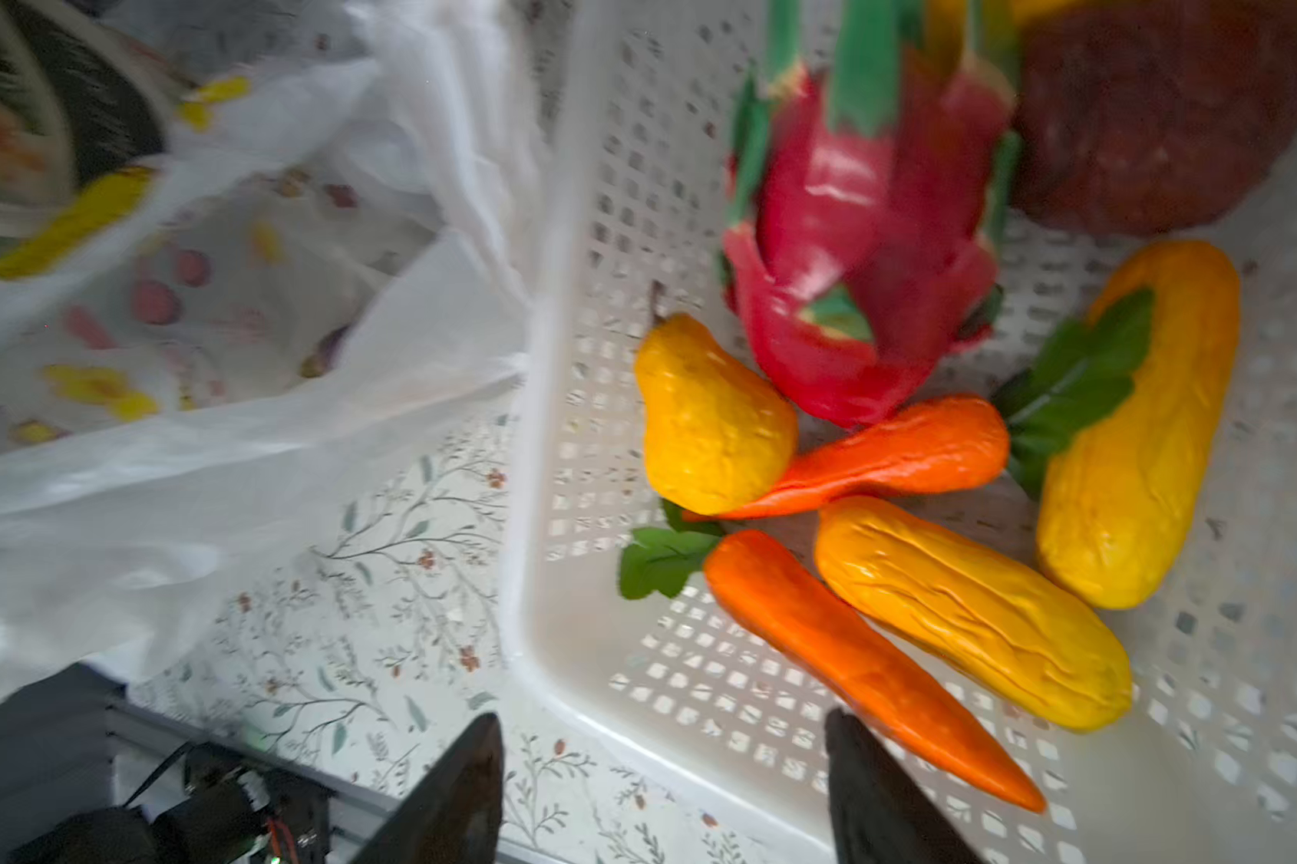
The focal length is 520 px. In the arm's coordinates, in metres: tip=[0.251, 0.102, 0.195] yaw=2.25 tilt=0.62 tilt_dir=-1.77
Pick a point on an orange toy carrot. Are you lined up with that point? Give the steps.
Orange toy carrot: pixel (779, 602)
Where the gripper would land if it went straight down: (798, 574)
Offset right in the picture: about -0.006 m
Offset up in the picture: about -0.011 m
Picture right, in the arm's axes = (cos(yaw), sin(yaw)) = (cos(2.25), sin(2.25)) = (-0.628, 0.778)
Picture up, in the arm's axes = (-sin(yaw), cos(yaw)) = (-0.778, -0.628)
Move = offset right * picture right + offset up * picture up = -0.006 * (-0.628, 0.778) + (-0.011) * (-0.778, -0.628) = (0.012, 0.002) m
New position = tip + move = (0.251, 0.102) + (0.012, 0.002) = (0.263, 0.104) m
Length of the move = sqrt(0.012^2 + 0.002^2) = 0.012 m
Lined up (within 0.02 m)? 0.012 < 0.02, so yes
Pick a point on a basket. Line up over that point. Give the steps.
Basket: pixel (1249, 800)
Where the gripper would land if it went straight down: (798, 574)
Offset right in the picture: about 0.136 m
Offset up in the picture: about -0.049 m
Picture right, in the arm's axes = (cos(yaw), sin(yaw)) = (cos(2.25), sin(2.25)) = (-0.628, 0.778)
Picture up, in the arm's axes = (-sin(yaw), cos(yaw)) = (-0.778, -0.628)
Move = offset right * picture right + offset up * picture up = 0.136 * (-0.628, 0.778) + (-0.049) * (-0.778, -0.628) = (-0.047, 0.137) m
New position = tip + move = (0.251, 0.102) + (-0.047, 0.137) = (0.204, 0.239) m
Length of the move = sqrt((-0.047)^2 + 0.137^2) = 0.145 m
Lined up before moving (within 0.02 m)? 0.145 >= 0.02, so no
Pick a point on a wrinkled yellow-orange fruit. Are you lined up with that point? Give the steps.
Wrinkled yellow-orange fruit: pixel (942, 589)
Where the gripper would land if it went straight down: (798, 574)
Offset right in the picture: about 0.055 m
Offset up in the picture: about 0.001 m
Picture right, in the arm's axes = (cos(yaw), sin(yaw)) = (cos(2.25), sin(2.25)) = (-0.628, 0.778)
Picture up, in the arm's axes = (-sin(yaw), cos(yaw)) = (-0.778, -0.628)
Move = offset right * picture right + offset up * picture up = 0.055 * (-0.628, 0.778) + 0.001 * (-0.778, -0.628) = (-0.035, 0.042) m
New position = tip + move = (0.251, 0.102) + (-0.035, 0.042) = (0.216, 0.144) m
Length of the move = sqrt((-0.035)^2 + 0.042^2) = 0.055 m
Lined up (within 0.02 m)? 0.055 >= 0.02, so no
